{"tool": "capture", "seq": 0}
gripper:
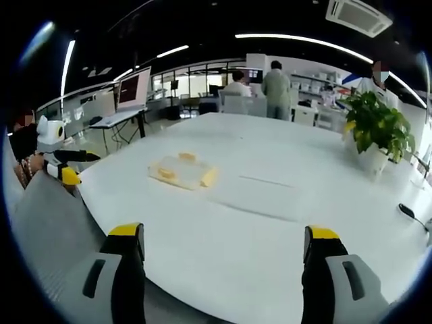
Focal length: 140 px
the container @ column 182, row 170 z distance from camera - 0.39 meters.
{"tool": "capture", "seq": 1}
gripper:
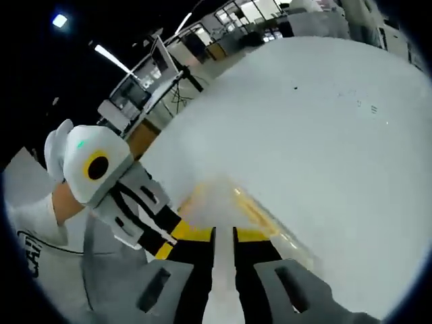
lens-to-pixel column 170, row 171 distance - 0.41 meters.
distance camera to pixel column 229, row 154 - 0.31 meters.
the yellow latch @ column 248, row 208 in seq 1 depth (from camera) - 0.22 meters.
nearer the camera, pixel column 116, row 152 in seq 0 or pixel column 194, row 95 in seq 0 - Pixel column 116, row 152 in seq 0.
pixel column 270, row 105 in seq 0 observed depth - 2.32 meters.
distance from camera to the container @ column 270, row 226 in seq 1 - 0.18 meters.
